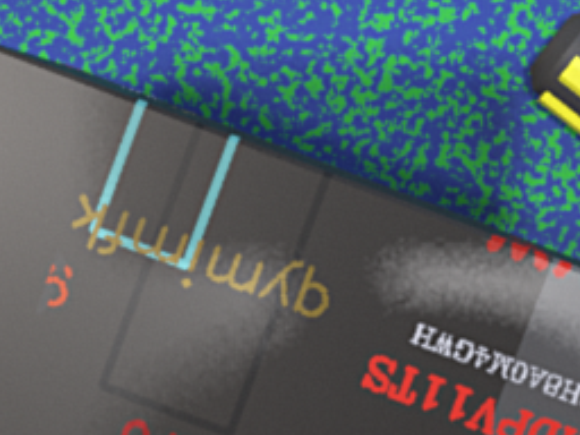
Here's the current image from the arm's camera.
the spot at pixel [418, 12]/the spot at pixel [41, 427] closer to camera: the spot at pixel [41, 427]
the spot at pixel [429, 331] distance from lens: 16 cm
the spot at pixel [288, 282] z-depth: 16 cm
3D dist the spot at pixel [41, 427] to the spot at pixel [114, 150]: 4 cm
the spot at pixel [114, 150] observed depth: 17 cm
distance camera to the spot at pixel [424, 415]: 16 cm
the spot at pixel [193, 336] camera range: 17 cm
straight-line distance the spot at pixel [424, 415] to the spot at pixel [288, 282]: 3 cm
